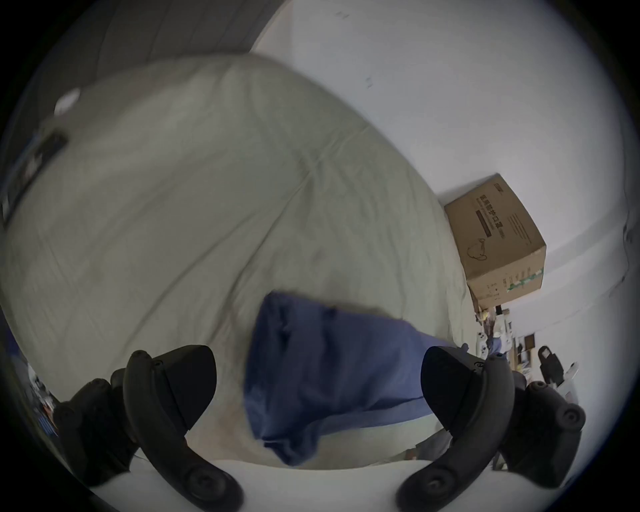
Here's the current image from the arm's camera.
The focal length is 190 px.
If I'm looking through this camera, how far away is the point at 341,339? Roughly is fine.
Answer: Approximately 19cm.
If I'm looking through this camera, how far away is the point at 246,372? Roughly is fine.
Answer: Approximately 12cm.
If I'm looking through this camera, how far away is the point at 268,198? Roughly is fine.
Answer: Approximately 21cm.
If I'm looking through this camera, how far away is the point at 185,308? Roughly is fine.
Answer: Approximately 12cm.
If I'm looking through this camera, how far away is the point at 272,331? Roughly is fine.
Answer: Approximately 15cm.
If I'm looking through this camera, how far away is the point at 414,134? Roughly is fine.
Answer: Approximately 80cm.
